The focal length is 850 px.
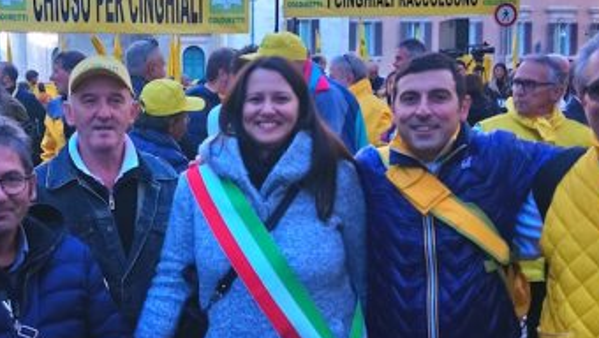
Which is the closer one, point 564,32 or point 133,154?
point 133,154

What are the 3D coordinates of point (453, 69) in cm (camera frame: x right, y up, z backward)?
(49, 32, -280)

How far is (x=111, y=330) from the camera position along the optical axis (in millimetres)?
2346

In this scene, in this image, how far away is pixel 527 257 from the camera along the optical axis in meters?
2.70

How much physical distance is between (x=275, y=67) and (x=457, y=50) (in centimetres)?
1085

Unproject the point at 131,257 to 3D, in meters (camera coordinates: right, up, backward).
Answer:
(-0.57, -0.30, -2.80)

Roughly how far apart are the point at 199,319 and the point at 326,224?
0.49 m

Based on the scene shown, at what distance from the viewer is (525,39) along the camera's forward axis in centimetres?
4121

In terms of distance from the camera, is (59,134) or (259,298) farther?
(59,134)

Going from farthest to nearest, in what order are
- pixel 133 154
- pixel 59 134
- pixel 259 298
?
pixel 59 134
pixel 133 154
pixel 259 298

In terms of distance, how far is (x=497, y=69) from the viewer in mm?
16105

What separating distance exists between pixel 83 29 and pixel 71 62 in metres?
0.42

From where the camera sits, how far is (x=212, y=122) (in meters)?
4.90

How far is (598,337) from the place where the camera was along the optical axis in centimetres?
251

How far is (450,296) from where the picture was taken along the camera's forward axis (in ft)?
8.61

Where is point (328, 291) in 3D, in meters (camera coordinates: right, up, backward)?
(0.08, -0.36, -2.55)

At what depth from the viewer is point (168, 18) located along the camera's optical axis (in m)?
6.86

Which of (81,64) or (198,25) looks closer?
(81,64)

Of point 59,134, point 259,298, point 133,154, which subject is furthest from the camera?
point 59,134

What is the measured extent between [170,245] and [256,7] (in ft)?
113

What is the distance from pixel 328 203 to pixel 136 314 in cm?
77

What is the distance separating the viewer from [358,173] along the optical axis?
109 inches

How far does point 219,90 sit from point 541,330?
165 inches
